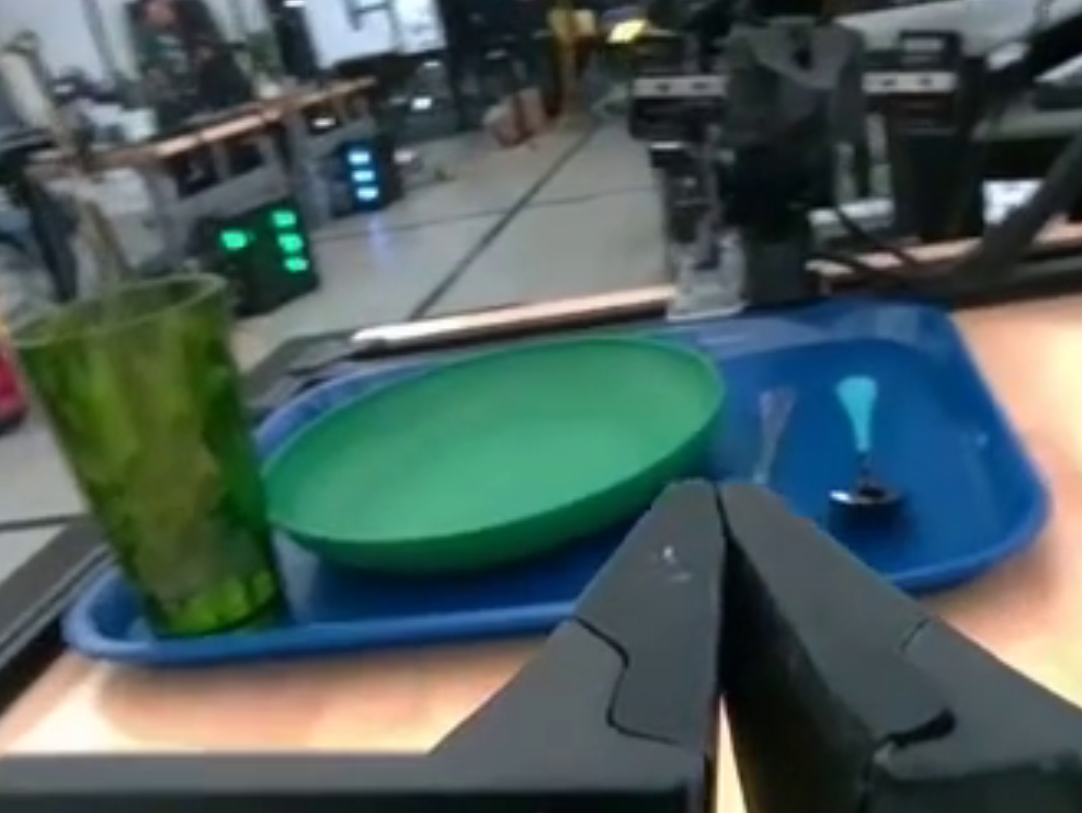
**Judging from the image, how far is the spoon near (869, 498) from the cup near (133, 370)?
A: 5 inches
B: 3 inches
C: 8 inches
D: 13 inches**
D

**Longest visible extent of the cup near (133, 370)?
A: 13 inches
B: 3 inches
C: 6 inches**
C

**I want to know how far the spoon near (869, 498) is from the camera.
A: 31 inches
B: 19 inches**
B

